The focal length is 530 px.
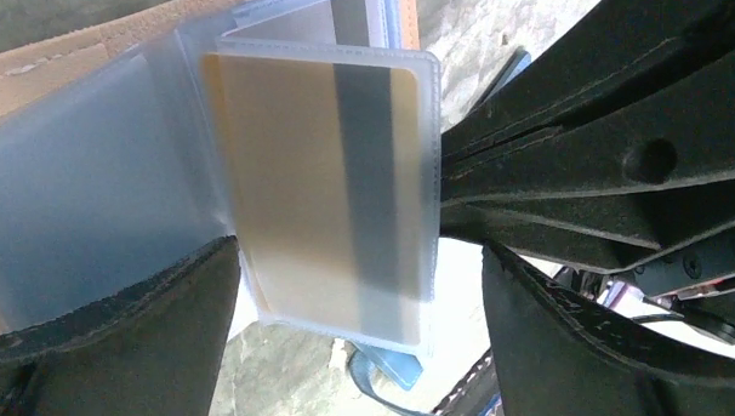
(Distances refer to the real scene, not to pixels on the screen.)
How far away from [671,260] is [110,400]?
0.129m

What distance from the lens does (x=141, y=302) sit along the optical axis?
0.096 meters

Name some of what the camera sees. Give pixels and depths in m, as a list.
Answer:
- gold card (317, 186): 0.126 m
- raised sleeve (353, 258): 0.137 m

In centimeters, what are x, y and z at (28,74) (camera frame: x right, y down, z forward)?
(-6.9, -2.7, 10.7)

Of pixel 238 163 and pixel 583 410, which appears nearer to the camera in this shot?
pixel 583 410

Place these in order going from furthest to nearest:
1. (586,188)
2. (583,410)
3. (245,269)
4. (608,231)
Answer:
(245,269) > (608,231) > (586,188) > (583,410)

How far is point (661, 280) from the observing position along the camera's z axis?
0.449 ft

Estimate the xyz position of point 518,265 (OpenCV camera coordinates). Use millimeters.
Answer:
(34, 13, 119)

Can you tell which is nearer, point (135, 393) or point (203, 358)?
point (135, 393)

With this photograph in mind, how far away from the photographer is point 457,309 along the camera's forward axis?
310 mm

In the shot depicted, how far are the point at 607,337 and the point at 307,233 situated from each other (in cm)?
7.8

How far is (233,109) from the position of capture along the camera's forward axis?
0.400 ft

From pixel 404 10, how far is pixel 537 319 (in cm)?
12.5

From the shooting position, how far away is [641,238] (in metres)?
0.126

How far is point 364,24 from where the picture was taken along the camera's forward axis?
0.166m

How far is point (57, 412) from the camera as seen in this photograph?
0.067 m

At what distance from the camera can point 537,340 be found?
0.096 meters

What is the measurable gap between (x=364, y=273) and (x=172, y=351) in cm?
5.3
